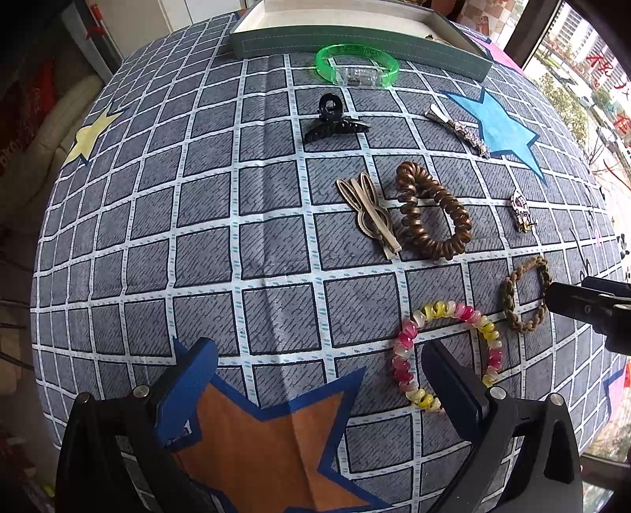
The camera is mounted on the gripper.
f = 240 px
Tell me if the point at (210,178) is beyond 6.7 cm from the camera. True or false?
true
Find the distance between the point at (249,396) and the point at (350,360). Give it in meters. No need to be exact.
0.06 m
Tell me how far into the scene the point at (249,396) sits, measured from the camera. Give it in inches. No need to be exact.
4 in
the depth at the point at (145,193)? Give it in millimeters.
140 mm
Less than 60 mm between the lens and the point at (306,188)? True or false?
false
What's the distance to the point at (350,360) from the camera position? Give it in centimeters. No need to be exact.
12 cm
